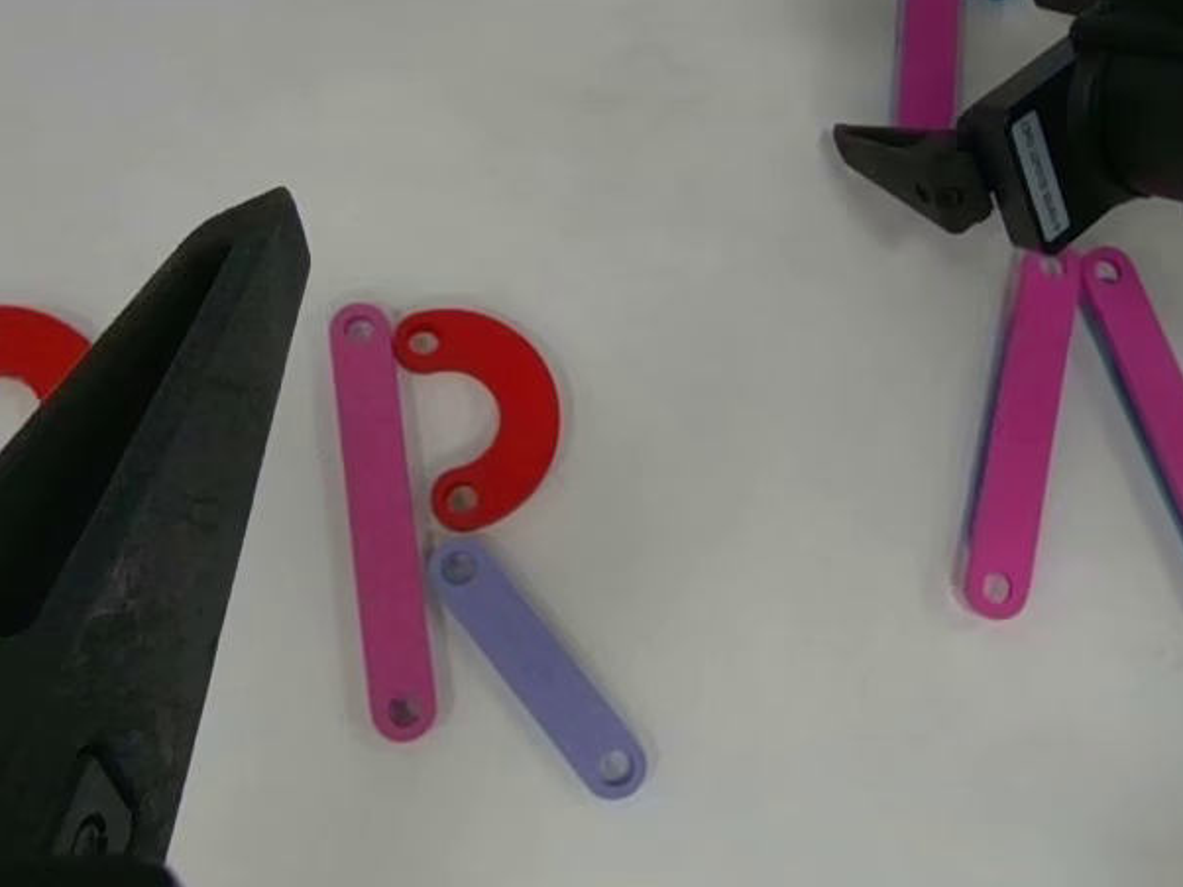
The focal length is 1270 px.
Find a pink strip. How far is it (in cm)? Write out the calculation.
Position in the image: (358, 331)
Edge pixels: (357, 303), (407, 739)
Size in the image = sqrt((407 - 357)**2 + (739 - 303)**2) = 439 px
Real size ~ 12.9 cm
Depth = focal length * real size / size in the image = 1270 * 12.9 / 439 = 37.3 cm
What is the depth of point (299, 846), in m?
0.337
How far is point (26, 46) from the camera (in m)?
0.419
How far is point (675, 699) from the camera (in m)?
0.368
